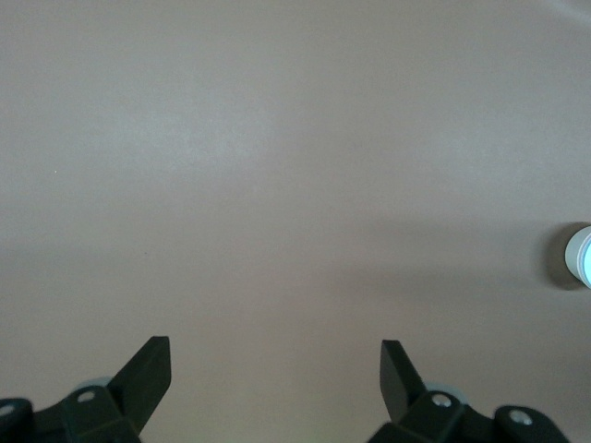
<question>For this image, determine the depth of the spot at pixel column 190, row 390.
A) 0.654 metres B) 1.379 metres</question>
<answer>A) 0.654 metres</answer>
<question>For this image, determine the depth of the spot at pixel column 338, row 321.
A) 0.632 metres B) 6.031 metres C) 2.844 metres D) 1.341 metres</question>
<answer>A) 0.632 metres</answer>
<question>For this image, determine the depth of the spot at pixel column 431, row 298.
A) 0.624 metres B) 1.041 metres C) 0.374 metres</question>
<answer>A) 0.624 metres</answer>
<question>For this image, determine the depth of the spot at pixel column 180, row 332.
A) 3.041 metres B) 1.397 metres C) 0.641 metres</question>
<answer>C) 0.641 metres</answer>
